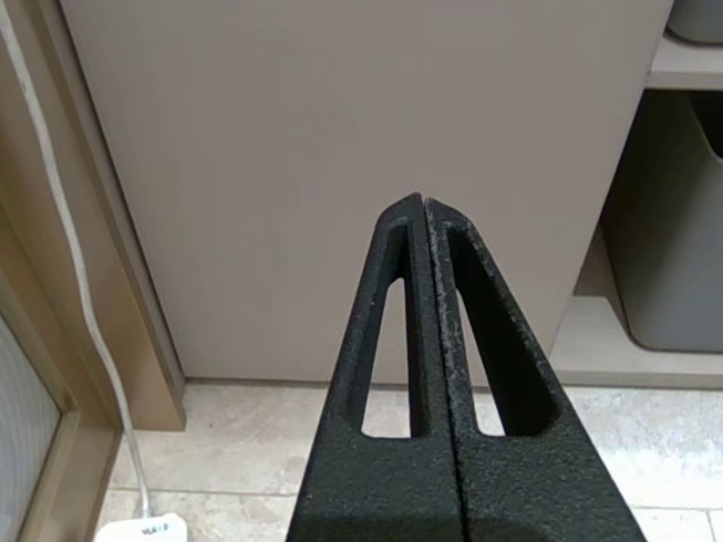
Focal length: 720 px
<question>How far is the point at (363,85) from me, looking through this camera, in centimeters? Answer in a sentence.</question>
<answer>The distance between the lens and the point at (363,85) is 53.6 cm.</answer>
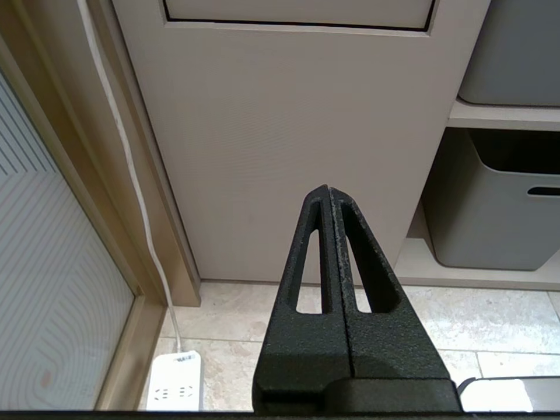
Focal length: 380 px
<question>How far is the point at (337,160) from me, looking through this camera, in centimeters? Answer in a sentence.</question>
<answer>The distance between the lens and the point at (337,160) is 58.2 cm.</answer>
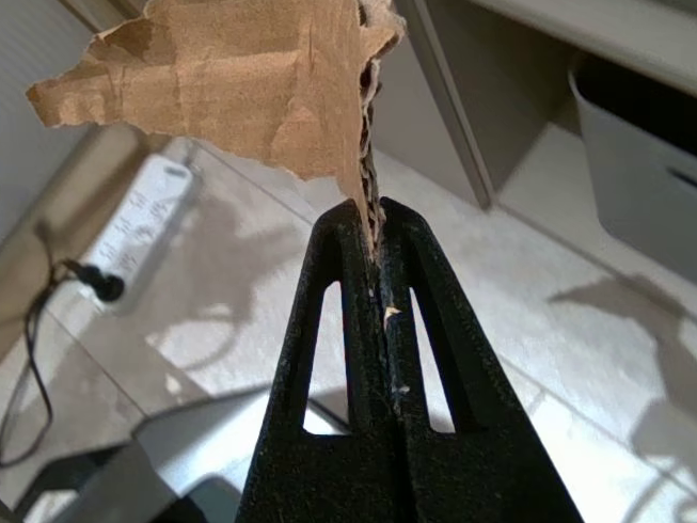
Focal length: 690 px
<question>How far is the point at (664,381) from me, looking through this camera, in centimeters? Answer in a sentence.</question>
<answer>The distance between the lens and the point at (664,381) is 72.1 cm.</answer>
